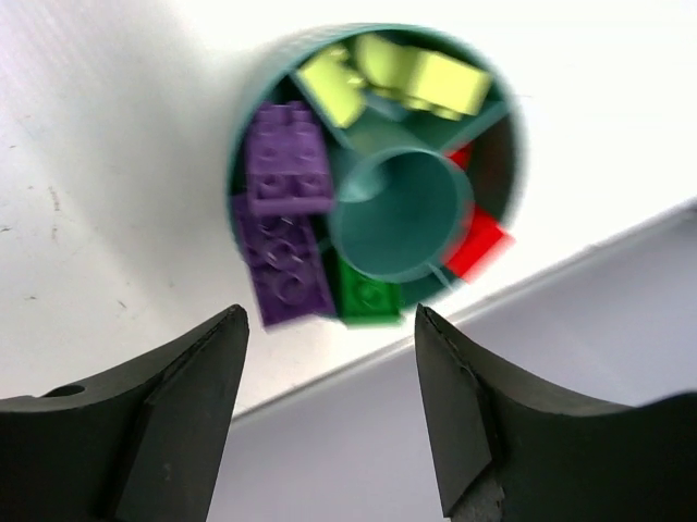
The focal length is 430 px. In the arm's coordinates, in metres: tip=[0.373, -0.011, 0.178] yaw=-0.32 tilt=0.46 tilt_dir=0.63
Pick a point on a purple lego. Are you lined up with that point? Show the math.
Purple lego: at (289, 179)
Spot straight below the gripper: (303, 248)
Gap right in the image: about -0.005 m
Gap up in the image: about 0.033 m
Image right, in the arm's axes = (cos(yaw), sin(yaw)) = (cos(-0.32), sin(-0.32)) = (0.949, -0.315)
Image up, in the arm's axes = (-sin(yaw), cos(yaw)) = (0.315, 0.949)
Move = gap right * image right + gap up * image up = -0.005 * (0.949, -0.315) + 0.033 * (0.315, 0.949) = (0.006, 0.033) m
Target = tip + move = (0.373, -0.011) + (0.006, 0.033) = (0.379, 0.022) m
Length of the move = sqrt(0.006^2 + 0.033^2) = 0.034 m
Lined up (within 0.02 m)? 0.034 >= 0.02, so no
